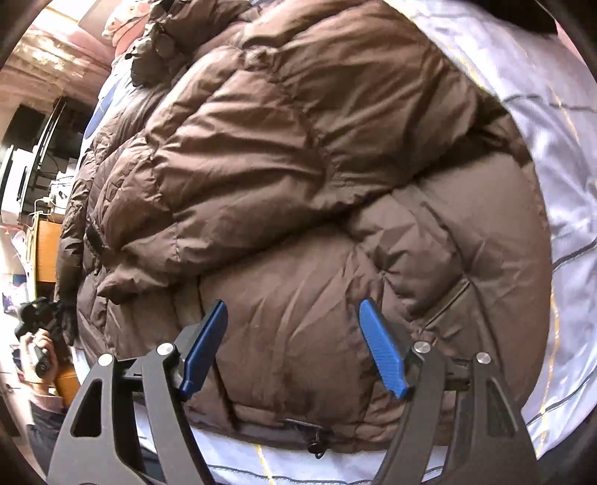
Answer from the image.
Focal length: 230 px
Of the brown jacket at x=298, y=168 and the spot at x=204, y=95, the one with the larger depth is the spot at x=204, y=95.
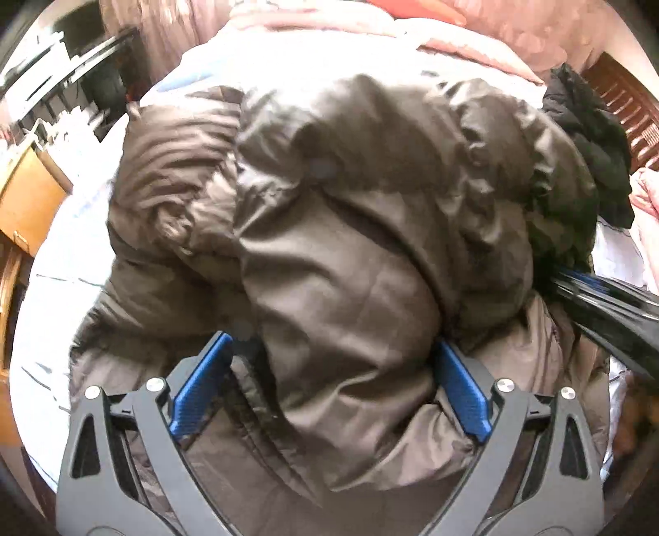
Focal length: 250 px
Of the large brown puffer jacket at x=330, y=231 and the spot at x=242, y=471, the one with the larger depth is the spot at x=242, y=471.
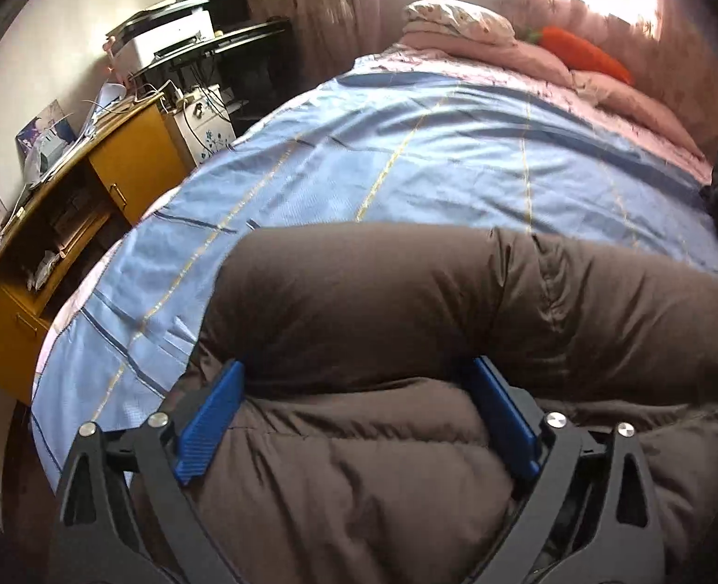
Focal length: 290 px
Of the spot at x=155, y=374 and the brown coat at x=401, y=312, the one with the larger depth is the spot at x=155, y=374.
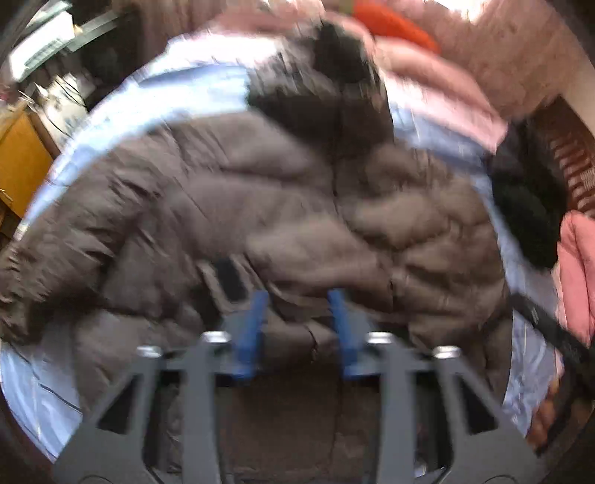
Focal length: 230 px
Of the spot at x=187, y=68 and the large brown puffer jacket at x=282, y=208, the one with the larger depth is the spot at x=187, y=68.
